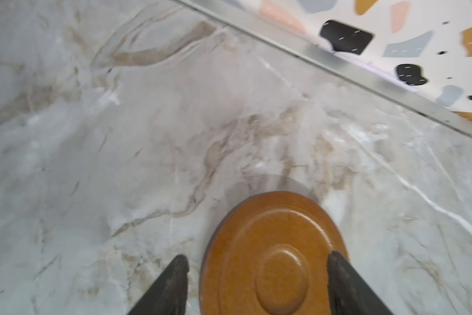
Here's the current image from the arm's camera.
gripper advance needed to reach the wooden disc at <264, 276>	0.03 m
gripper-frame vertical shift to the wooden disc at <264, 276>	0.06 m down
